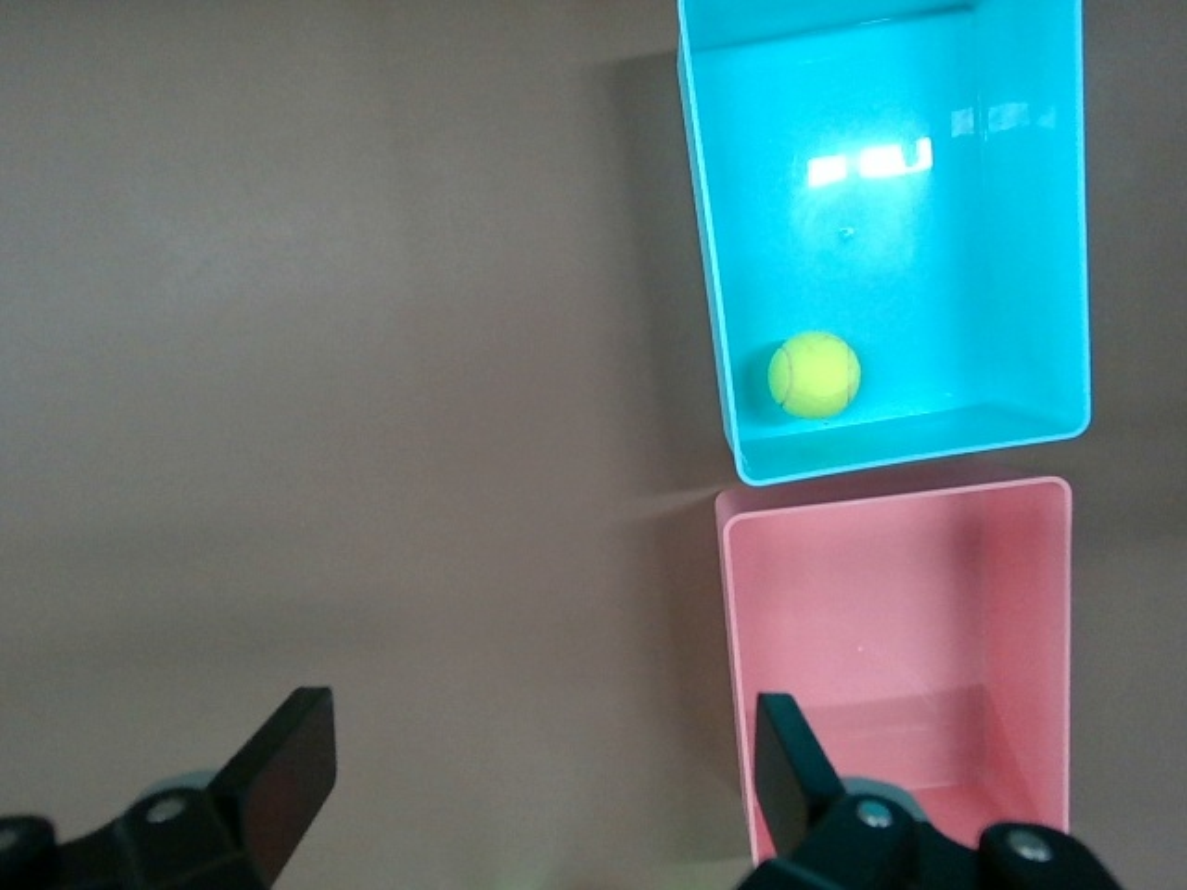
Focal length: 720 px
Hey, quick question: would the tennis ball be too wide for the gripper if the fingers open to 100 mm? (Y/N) N
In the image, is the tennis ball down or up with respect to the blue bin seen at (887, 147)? down
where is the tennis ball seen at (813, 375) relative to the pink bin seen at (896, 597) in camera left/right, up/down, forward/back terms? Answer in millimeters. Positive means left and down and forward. [96, -182, -81]
